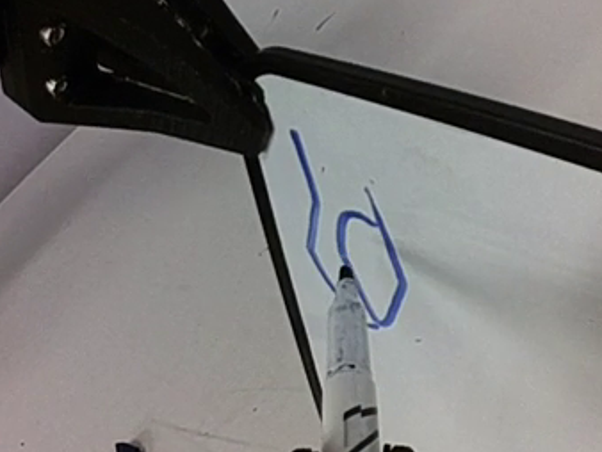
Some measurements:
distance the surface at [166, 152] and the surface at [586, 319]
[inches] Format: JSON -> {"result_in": 16.6}
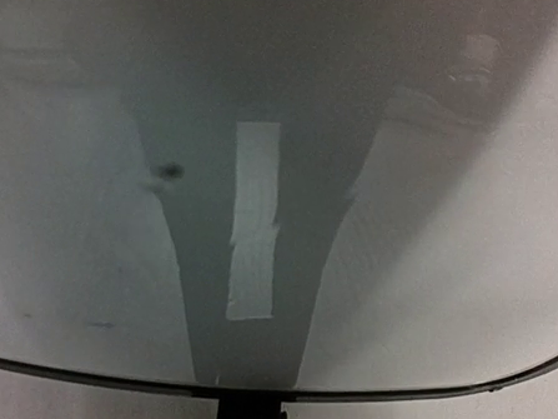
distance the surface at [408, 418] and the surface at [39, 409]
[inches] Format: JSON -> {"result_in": 4.0}
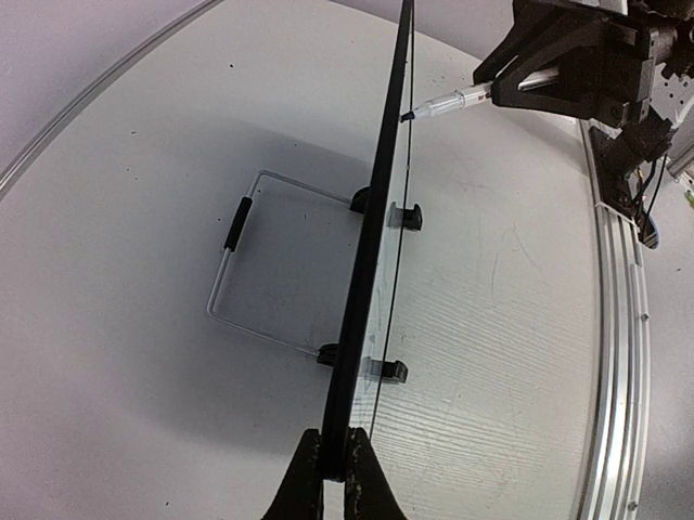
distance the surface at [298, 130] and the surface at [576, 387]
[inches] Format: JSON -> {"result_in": 16.9}
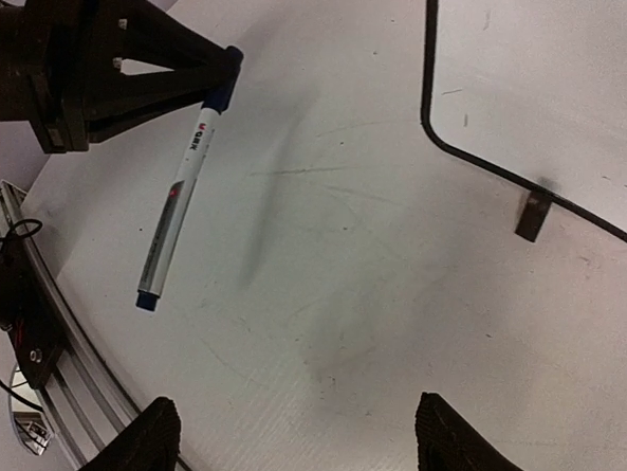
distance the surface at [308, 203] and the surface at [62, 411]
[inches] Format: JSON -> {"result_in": 10.7}
